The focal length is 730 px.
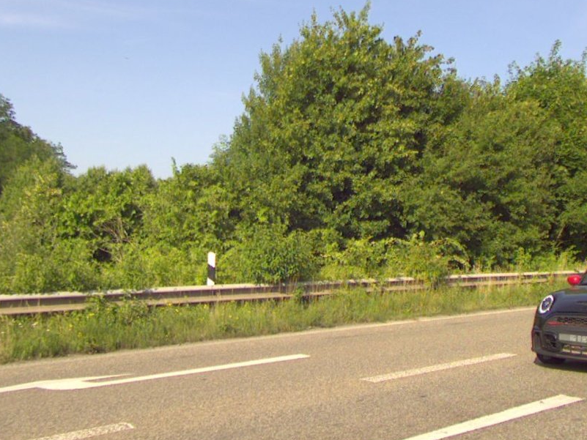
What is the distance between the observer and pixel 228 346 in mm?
10220

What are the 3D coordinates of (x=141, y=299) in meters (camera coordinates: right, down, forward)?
(-2.36, 1.17, 11.08)

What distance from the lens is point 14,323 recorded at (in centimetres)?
916

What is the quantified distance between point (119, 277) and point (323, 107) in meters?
11.7

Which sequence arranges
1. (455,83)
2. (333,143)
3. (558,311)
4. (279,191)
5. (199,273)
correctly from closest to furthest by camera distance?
1. (558,311)
2. (199,273)
3. (279,191)
4. (333,143)
5. (455,83)

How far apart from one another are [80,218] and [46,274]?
8767mm

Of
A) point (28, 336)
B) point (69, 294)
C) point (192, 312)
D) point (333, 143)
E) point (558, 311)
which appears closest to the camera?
point (558, 311)

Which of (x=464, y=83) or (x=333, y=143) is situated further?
(x=464, y=83)

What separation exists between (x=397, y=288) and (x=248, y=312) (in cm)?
465

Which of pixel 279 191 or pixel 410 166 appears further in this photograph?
pixel 410 166

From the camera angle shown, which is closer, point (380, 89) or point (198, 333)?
point (198, 333)

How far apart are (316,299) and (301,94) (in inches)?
345

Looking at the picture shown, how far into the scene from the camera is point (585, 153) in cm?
2605

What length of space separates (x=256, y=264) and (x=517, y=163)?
1162 centimetres

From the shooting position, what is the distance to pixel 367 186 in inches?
792

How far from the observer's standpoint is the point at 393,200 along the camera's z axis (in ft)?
67.3

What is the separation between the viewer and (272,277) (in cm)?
1315

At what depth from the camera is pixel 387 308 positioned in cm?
1444

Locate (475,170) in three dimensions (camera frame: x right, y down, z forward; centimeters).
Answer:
(499, -130, 2045)

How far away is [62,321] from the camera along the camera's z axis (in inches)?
399

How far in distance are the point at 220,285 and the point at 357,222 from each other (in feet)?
29.1

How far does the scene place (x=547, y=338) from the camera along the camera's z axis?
30.1 ft

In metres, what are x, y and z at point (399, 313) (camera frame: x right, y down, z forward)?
(2.10, 1.80, 14.65)
